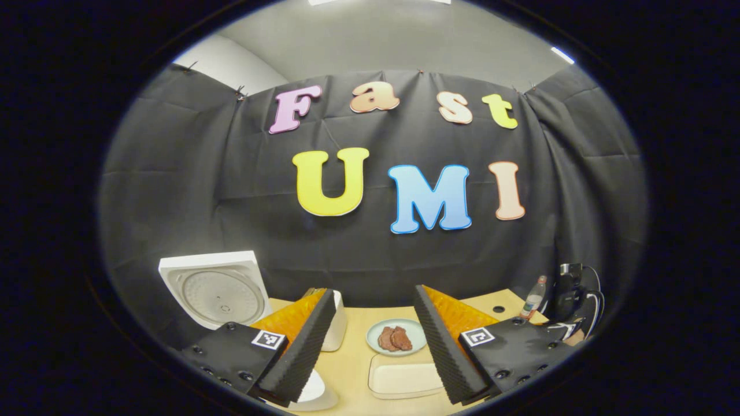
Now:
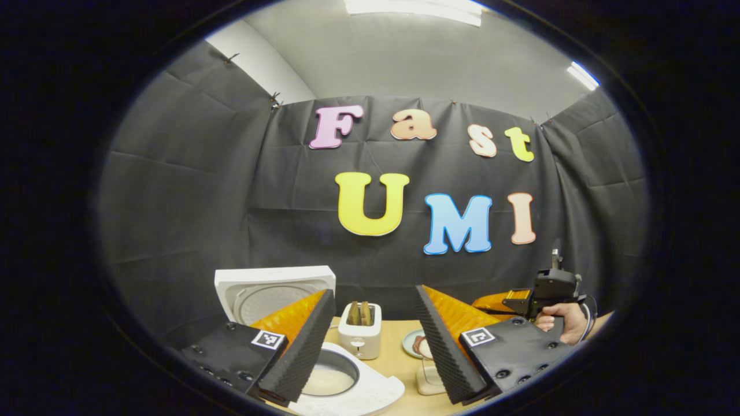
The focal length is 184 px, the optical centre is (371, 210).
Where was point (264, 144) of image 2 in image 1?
[229, 136]
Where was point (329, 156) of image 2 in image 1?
[287, 139]
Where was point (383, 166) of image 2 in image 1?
[341, 141]
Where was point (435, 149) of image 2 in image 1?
[399, 119]
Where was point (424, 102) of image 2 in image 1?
[388, 74]
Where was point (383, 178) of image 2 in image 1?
[340, 153]
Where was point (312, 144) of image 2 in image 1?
[271, 130]
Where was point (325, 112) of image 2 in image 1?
[284, 97]
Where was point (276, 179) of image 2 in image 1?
[240, 169]
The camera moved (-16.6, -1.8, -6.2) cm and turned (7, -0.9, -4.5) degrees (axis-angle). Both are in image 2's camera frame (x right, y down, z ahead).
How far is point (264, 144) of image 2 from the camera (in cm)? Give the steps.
Match in image 1: (229, 136)
Lens distortion: too large to triangulate
Depth ≈ 97.0 cm
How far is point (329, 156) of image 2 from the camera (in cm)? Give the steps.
Match in image 1: (287, 139)
Lens distortion: too large to triangulate
Depth ≈ 95.8 cm
